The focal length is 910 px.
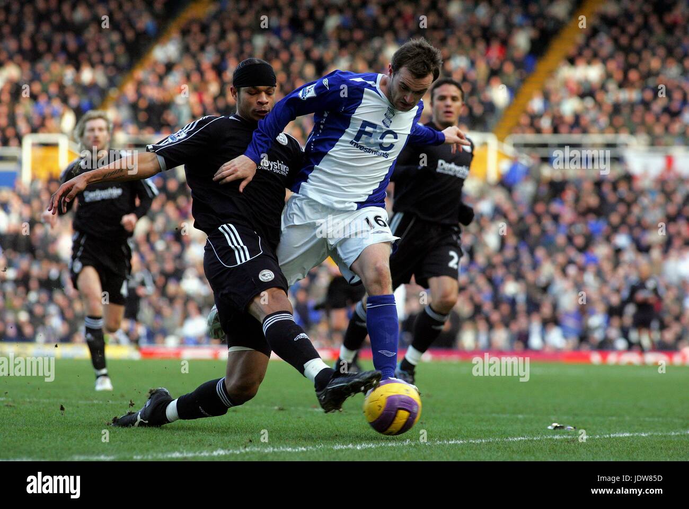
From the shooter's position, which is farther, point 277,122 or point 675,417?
point 675,417

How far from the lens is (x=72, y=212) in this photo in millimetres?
19828

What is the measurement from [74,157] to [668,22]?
17729 mm

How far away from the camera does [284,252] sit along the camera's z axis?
5.77m

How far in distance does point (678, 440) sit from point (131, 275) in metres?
6.45

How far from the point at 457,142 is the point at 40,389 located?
200 inches

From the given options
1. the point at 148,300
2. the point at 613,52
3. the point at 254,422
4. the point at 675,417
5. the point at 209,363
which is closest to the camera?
the point at 254,422

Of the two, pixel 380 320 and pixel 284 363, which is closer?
pixel 380 320

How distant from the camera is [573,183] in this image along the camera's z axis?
2212 centimetres

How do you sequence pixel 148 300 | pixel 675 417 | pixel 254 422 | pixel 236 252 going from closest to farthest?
pixel 236 252 < pixel 254 422 < pixel 675 417 < pixel 148 300

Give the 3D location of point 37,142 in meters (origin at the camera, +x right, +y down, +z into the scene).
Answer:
(-7.68, -2.80, 22.88)

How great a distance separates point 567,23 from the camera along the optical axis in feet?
96.0

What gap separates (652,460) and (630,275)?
52.3 feet

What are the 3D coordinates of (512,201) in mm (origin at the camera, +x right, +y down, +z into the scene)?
(4052, -1280, 22062)

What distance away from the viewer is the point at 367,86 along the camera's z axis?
19.1ft

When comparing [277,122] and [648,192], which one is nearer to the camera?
[277,122]

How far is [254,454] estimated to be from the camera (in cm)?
466

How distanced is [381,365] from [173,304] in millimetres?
14919

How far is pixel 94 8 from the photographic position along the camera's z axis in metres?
28.6

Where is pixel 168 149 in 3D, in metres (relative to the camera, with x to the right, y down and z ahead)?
(-1.04, -0.62, 5.40)

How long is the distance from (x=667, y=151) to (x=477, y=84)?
5375 mm

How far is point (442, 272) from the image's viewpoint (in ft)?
28.6

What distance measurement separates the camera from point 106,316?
9.80 m
